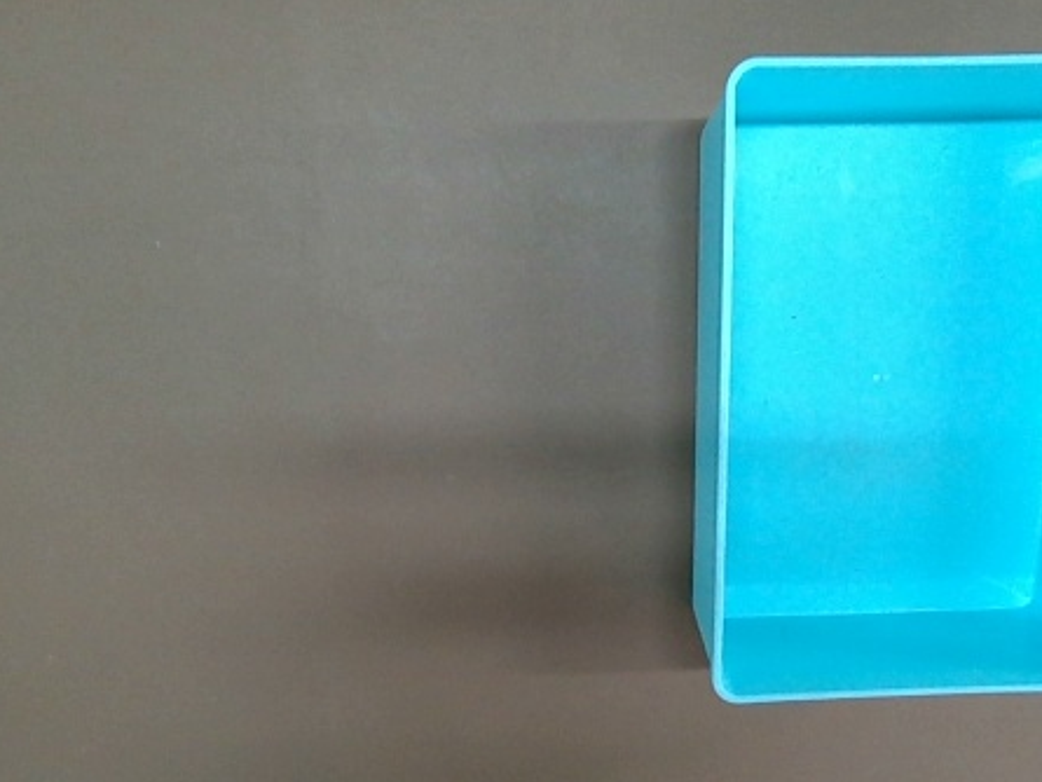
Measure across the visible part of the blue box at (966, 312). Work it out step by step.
Real size: about 31.8 cm
Edge pixels: (960, 691), (971, 59)
Apparent size = sqrt((971 - 960)^2 + (691 - 59)^2) = 632 px
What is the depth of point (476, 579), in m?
0.57
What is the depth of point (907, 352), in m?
0.54
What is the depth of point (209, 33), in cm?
49.7
